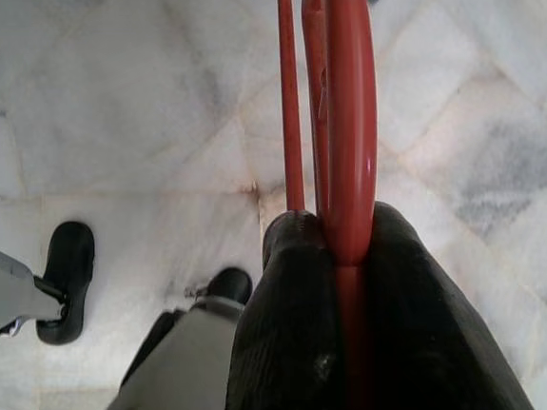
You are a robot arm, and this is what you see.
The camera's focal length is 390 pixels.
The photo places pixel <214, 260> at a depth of 640 millimeters.
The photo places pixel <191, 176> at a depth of 644 millimeters.
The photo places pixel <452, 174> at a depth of 671 millimeters.
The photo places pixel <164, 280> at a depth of 634 millimeters.
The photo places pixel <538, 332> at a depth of 670 millimeters.
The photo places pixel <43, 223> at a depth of 629 millimeters.
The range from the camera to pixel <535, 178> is 681 millimeters.
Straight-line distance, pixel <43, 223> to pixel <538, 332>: 868 millimeters.
